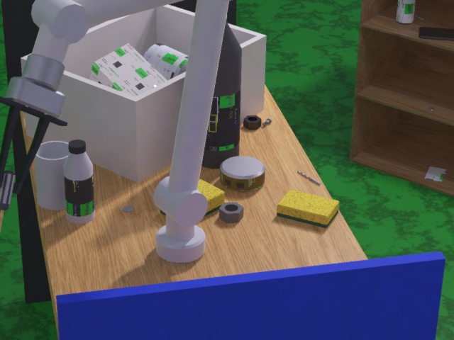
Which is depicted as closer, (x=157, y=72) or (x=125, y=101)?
(x=125, y=101)

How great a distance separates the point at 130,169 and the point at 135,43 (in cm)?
42.4

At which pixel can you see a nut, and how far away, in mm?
(252, 122), 2448 mm

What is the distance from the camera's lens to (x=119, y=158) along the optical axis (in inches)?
89.21

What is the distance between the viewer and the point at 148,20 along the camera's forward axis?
2592 mm

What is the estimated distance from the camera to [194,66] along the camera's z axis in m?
1.892

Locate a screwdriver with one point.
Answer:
(6, 193)

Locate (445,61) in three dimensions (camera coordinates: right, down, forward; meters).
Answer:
(0.711, -0.354, 3.896)

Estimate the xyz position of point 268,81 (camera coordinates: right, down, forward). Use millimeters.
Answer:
(153, -325, 4413)

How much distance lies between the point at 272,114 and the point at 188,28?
0.261 m

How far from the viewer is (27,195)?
3.024 meters

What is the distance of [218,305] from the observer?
167.8 cm

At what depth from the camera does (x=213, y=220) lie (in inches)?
84.49

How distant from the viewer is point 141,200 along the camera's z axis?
7.224 ft

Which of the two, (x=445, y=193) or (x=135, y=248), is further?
(x=445, y=193)

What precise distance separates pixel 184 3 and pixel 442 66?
1320 mm

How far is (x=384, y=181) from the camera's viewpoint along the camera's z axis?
3.782 m

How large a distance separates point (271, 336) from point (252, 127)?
79.7 centimetres

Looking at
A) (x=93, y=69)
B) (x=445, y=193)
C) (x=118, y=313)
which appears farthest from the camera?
(x=445, y=193)
